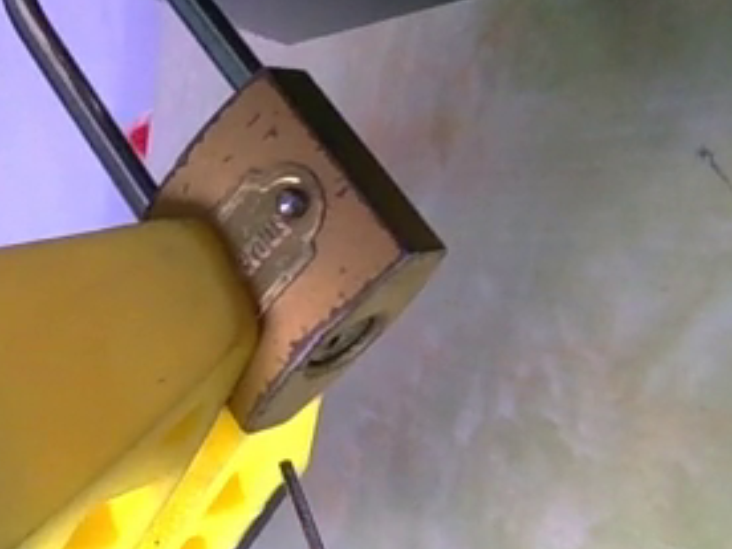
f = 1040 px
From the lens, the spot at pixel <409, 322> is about 0.229 meters away.
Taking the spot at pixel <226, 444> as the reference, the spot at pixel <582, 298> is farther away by 0.050 meters.
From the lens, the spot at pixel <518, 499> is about 0.176 meters away.
